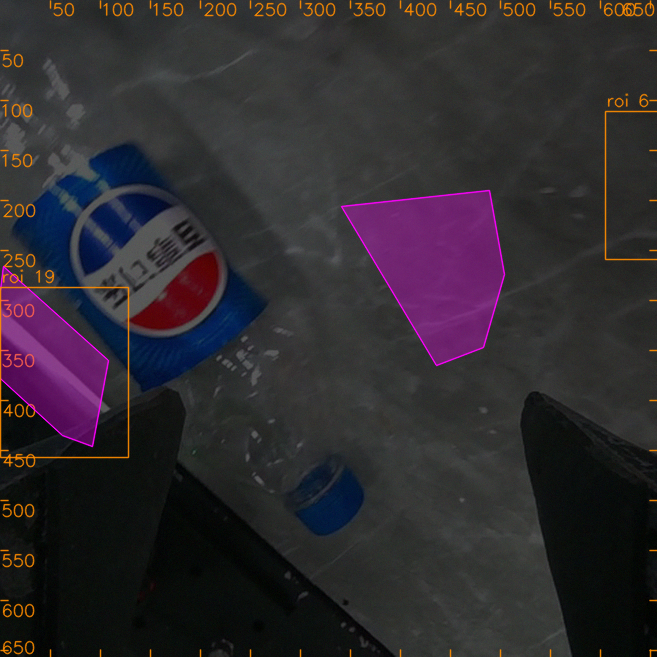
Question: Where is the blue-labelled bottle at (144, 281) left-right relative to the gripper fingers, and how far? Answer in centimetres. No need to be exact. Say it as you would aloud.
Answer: Left by seven centimetres

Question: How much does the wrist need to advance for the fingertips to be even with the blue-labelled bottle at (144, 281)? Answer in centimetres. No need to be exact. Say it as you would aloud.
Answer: Six centimetres

